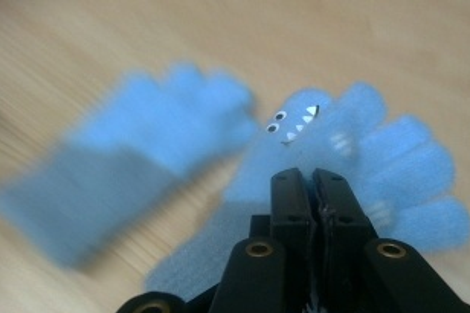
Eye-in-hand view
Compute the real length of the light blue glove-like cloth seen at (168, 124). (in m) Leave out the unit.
0.128
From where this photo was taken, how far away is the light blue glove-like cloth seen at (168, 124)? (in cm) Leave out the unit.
16.8
